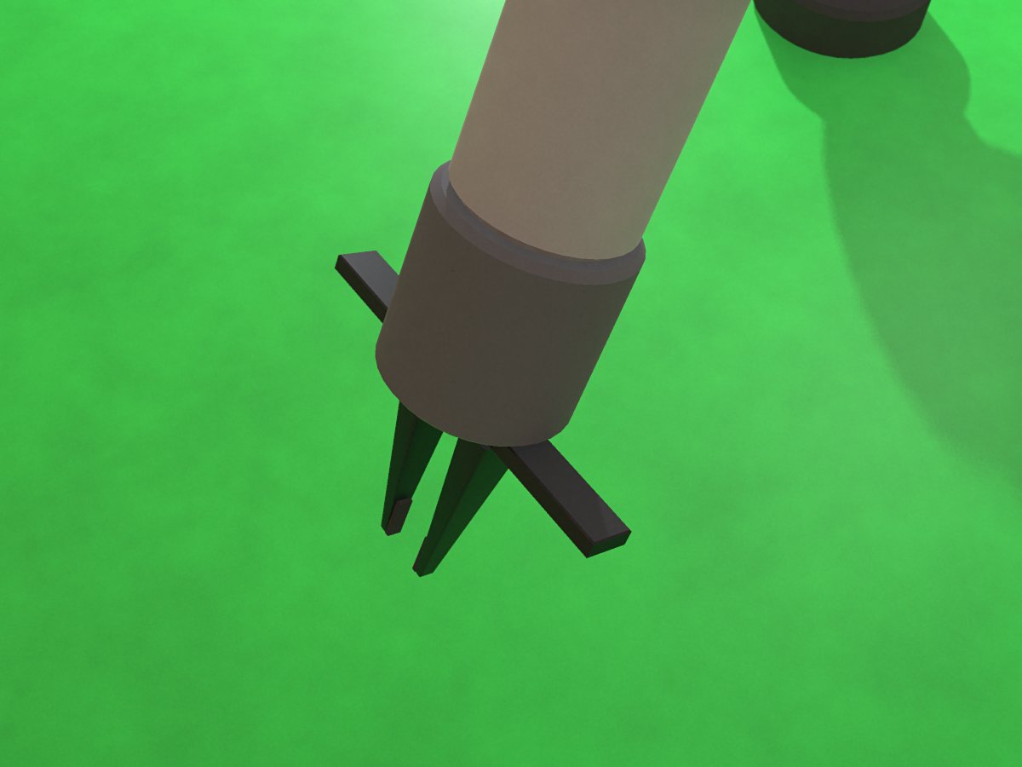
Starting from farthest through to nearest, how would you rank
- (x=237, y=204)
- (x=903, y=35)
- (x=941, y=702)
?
(x=903, y=35) → (x=237, y=204) → (x=941, y=702)

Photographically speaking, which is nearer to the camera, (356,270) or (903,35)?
(356,270)

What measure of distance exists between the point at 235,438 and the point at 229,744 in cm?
14.5

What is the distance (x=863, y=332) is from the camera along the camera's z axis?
0.627m

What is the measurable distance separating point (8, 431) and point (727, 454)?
0.338 meters

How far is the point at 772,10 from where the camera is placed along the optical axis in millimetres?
742

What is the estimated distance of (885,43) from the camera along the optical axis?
733mm

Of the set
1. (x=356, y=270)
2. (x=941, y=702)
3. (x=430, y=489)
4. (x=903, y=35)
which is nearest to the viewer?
(x=356, y=270)

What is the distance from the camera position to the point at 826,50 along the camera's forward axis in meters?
0.736

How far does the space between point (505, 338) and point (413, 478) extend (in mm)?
92

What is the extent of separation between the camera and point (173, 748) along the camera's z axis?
497 mm

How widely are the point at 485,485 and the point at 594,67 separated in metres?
0.134

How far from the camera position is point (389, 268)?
383 mm

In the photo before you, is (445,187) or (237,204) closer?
(445,187)

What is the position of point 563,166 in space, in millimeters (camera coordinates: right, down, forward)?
(12, -50, 282)

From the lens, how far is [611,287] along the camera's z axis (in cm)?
30.6

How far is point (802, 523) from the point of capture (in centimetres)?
56.4

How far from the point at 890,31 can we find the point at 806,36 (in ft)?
0.158

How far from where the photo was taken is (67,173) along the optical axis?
0.669 m

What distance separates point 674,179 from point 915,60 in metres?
0.185

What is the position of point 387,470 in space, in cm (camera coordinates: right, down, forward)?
(-5.7, 4.0, 57.2)

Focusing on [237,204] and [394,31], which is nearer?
[237,204]

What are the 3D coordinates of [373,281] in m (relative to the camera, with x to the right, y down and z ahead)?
(-0.042, -0.031, 0.374)
